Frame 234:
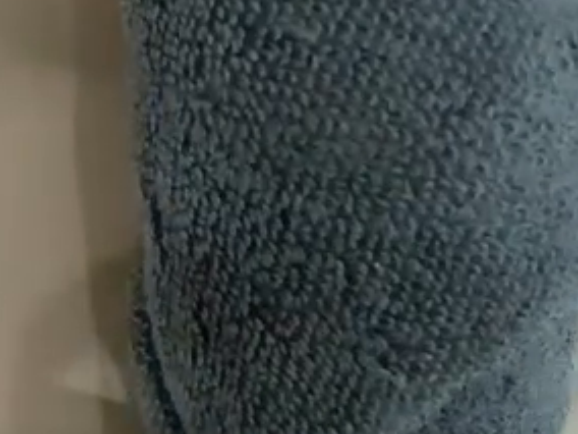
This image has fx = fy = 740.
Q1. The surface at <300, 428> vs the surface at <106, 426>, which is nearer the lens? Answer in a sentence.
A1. Between the surface at <300, 428> and the surface at <106, 426>, the one more in the foreground is the surface at <300, 428>.

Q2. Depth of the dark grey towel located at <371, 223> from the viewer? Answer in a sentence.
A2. The image puts the dark grey towel located at <371, 223> at a depth of 0.08 m.

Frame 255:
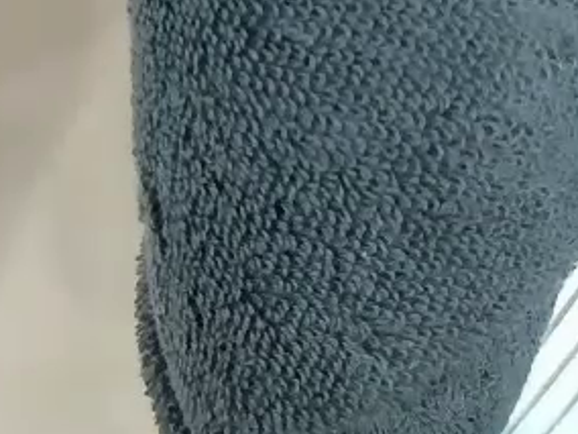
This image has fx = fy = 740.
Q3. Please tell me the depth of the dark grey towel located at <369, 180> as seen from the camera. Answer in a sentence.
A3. From where the picture was taken, the dark grey towel located at <369, 180> is about 0.08 m away.

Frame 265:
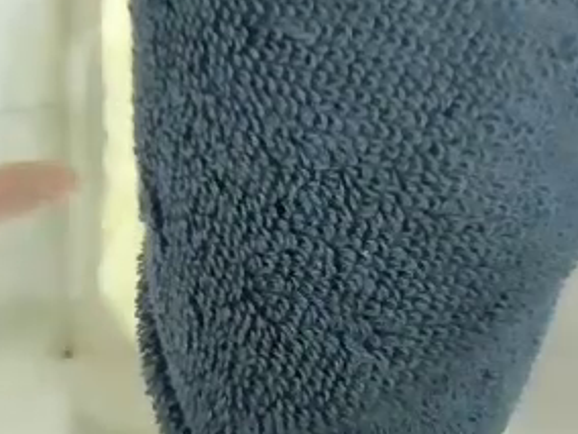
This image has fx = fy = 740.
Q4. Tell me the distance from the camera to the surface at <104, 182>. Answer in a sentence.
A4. In this image, the depth of the surface at <104, 182> is roughly 0.35 m.

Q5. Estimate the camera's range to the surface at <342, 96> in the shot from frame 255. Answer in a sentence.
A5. From where the picture was taken, the surface at <342, 96> in the shot from frame 255 is about 0.08 m away.

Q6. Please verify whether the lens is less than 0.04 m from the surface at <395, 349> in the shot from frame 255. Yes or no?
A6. No

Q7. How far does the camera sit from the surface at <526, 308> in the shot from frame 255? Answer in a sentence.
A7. The surface at <526, 308> in the shot from frame 255 lies at roughly 0.09 m from the camera.

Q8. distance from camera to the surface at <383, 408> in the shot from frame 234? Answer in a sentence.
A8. Relative to the camera, the surface at <383, 408> in the shot from frame 234 sits at a depth of 0.09 m.

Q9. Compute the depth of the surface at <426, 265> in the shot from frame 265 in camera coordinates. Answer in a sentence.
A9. The distance from the camera to the surface at <426, 265> in the shot from frame 265 comes out to 0.09 m.

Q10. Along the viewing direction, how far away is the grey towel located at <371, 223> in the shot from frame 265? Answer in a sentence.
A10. The grey towel located at <371, 223> in the shot from frame 265 lies at roughly 0.09 m from the camera.

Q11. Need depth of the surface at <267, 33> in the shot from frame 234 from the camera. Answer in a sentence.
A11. The distance between the lens and the surface at <267, 33> in the shot from frame 234 is 0.08 m.

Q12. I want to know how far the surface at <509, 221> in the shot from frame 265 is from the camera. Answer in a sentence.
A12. The surface at <509, 221> in the shot from frame 265 appears at a camera distance of 0.09 m.

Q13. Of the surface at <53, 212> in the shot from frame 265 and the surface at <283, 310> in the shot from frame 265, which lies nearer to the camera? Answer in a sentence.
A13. Of the surface at <53, 212> in the shot from frame 265 and the surface at <283, 310> in the shot from frame 265, the lower depth value goes to the surface at <283, 310> in the shot from frame 265.

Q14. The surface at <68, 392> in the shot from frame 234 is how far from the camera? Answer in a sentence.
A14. The surface at <68, 392> in the shot from frame 234 has a depth from the camera of 0.14 m.

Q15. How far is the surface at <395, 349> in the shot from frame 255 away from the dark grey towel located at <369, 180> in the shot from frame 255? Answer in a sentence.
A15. The dark grey towel located at <369, 180> in the shot from frame 255 lies at a distance from the surface at <395, 349> in the shot from frame 255 of about 0.02 m.

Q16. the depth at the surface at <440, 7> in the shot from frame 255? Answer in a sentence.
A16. Seen from the camera, the surface at <440, 7> in the shot from frame 255 lies at a depth of 0.07 m.

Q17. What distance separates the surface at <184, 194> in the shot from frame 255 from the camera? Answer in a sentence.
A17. From where the picture was taken, the surface at <184, 194> in the shot from frame 255 is about 0.09 m away.

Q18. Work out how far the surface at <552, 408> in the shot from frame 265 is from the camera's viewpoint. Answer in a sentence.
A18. The image puts the surface at <552, 408> in the shot from frame 265 at a depth of 0.36 m.

